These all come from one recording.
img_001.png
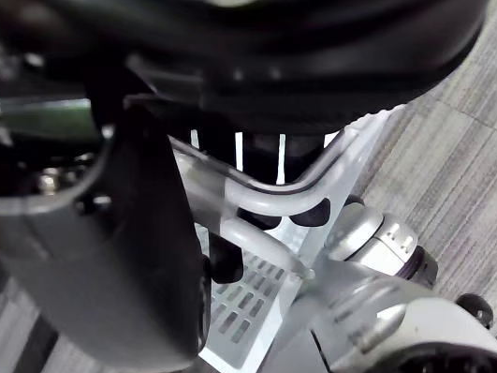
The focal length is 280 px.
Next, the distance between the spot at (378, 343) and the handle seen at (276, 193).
77 mm

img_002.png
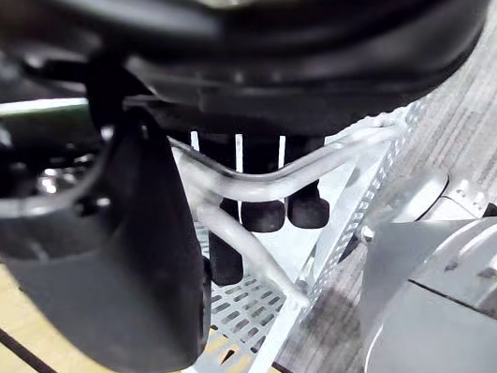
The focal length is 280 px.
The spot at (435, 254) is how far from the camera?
152 mm

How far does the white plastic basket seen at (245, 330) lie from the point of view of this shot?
356 mm

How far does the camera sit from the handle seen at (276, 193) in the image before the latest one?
95 mm

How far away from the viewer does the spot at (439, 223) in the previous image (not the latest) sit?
550 mm

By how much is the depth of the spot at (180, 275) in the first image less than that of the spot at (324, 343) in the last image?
676 mm

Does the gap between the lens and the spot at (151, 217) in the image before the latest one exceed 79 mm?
No

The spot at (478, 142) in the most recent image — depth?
618 mm

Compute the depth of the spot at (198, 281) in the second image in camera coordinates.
86 mm

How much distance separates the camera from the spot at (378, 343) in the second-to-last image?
114 mm

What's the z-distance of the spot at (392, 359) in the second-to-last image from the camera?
104 mm

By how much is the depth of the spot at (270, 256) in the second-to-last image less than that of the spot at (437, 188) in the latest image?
151 mm

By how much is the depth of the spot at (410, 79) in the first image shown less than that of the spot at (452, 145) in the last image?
579 mm

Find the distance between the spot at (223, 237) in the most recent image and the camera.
107 mm

